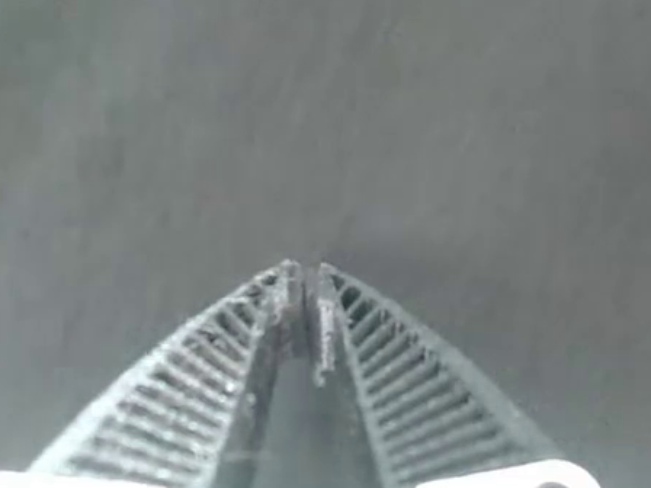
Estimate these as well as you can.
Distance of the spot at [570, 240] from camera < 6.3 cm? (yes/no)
No
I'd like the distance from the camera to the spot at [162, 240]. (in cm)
13.8 cm
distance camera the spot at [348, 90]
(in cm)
14.3 cm
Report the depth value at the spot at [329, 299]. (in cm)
12.4 cm
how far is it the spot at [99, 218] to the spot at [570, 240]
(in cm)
10.3 cm
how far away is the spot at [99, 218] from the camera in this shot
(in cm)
13.7 cm
